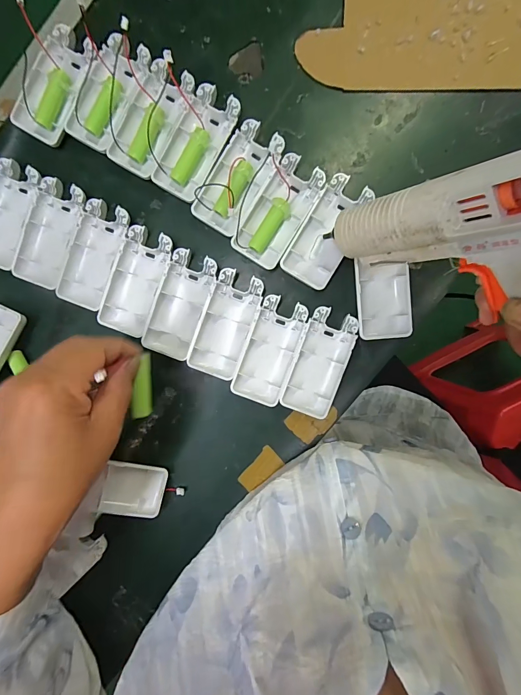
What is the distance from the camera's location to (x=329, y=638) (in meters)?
0.185

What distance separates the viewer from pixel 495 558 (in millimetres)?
181

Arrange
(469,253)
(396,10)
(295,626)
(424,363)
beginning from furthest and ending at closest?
1. (424,363)
2. (396,10)
3. (469,253)
4. (295,626)

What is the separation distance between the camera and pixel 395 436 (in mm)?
348

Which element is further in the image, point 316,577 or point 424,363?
point 424,363

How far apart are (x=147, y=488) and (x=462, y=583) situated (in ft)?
0.846

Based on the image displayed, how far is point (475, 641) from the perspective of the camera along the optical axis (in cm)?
17.1

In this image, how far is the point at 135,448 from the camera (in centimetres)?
34.1

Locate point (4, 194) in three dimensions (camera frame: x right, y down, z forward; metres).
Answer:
(-0.240, -0.144, 0.328)

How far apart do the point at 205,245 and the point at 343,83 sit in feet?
0.601

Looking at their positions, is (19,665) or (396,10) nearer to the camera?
(19,665)

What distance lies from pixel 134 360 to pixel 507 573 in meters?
0.255

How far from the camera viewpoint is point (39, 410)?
19.6 centimetres

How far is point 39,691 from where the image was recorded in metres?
0.236

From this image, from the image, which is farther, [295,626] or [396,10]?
[396,10]

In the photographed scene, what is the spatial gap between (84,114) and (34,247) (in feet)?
0.418

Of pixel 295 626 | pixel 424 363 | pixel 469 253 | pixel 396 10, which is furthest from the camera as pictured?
pixel 424 363

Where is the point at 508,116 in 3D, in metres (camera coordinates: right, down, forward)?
(0.214, -0.199, 0.300)

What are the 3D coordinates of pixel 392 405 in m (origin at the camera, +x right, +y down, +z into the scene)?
(0.163, 0.072, 0.432)

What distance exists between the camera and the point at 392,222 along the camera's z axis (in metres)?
0.233

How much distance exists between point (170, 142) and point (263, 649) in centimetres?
36.9

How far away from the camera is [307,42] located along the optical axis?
11.87 inches

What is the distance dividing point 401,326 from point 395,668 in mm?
231
